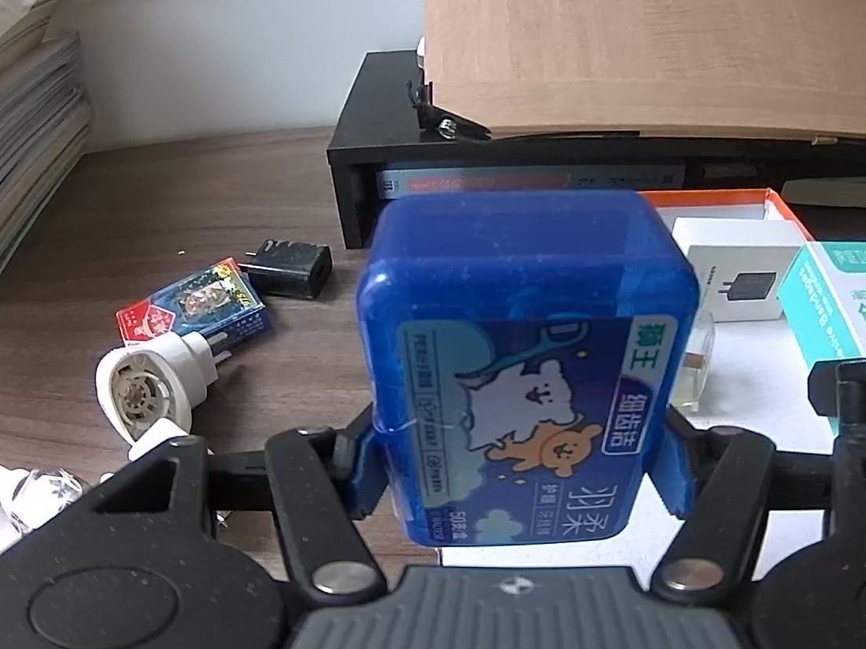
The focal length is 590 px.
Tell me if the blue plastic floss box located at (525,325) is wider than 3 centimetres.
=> yes
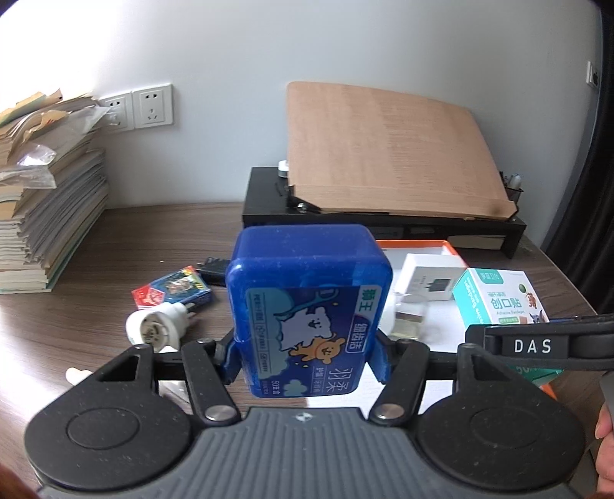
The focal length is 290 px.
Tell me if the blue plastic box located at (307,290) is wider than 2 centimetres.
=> yes
